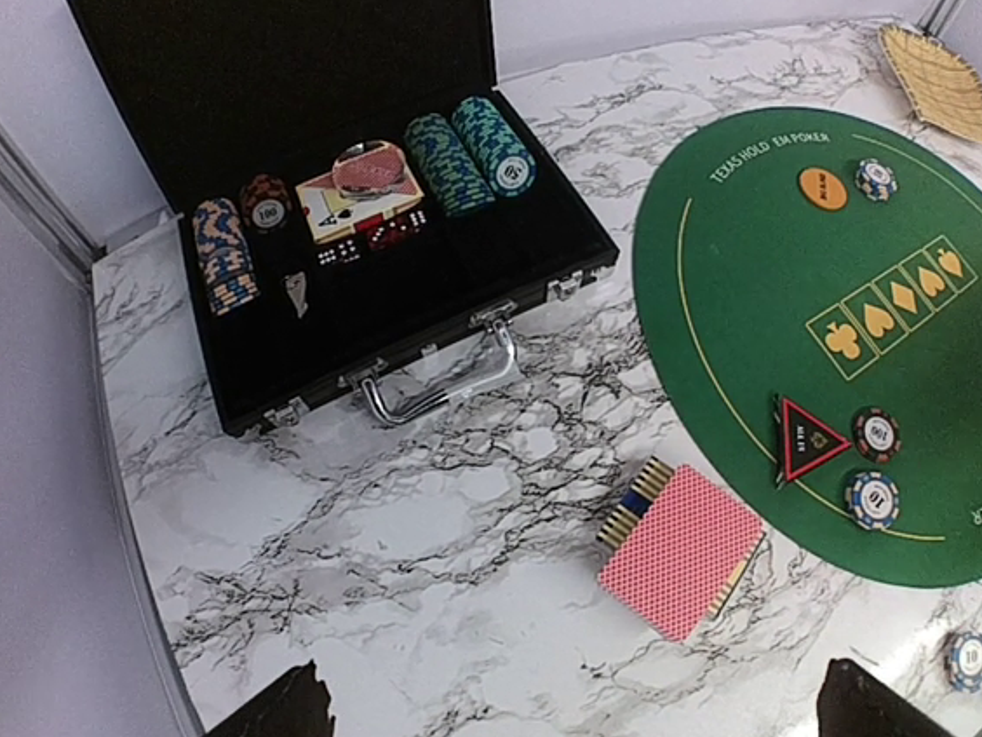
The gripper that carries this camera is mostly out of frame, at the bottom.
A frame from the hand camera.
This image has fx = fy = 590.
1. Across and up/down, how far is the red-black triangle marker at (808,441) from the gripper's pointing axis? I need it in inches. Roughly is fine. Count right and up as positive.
7, -4
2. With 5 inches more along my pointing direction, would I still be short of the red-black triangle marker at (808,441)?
yes
